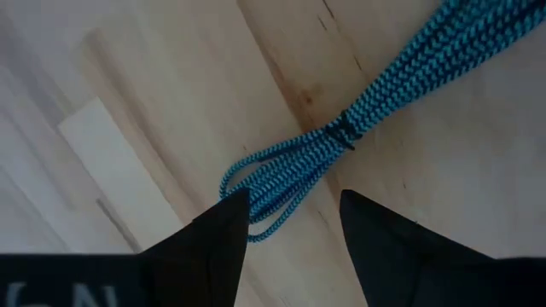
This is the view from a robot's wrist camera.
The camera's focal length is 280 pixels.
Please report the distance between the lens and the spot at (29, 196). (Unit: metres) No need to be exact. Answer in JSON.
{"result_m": 0.20}
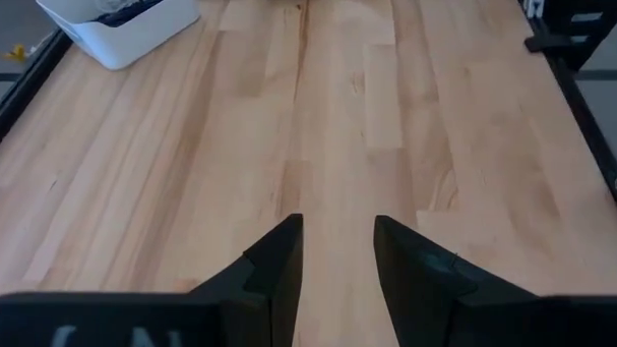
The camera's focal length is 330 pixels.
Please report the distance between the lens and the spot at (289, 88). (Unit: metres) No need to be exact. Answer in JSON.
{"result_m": 0.45}
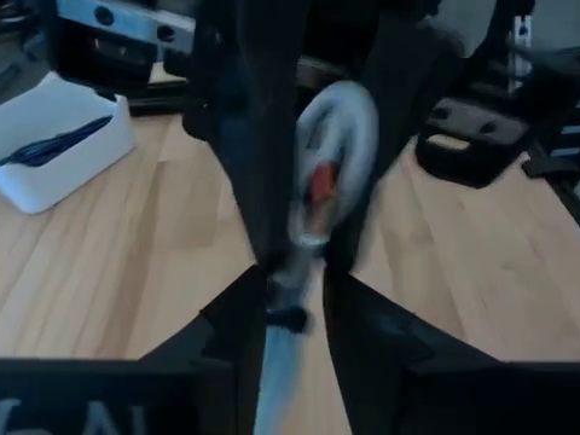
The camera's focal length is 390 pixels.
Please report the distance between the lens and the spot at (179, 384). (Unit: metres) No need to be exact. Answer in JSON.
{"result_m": 0.03}
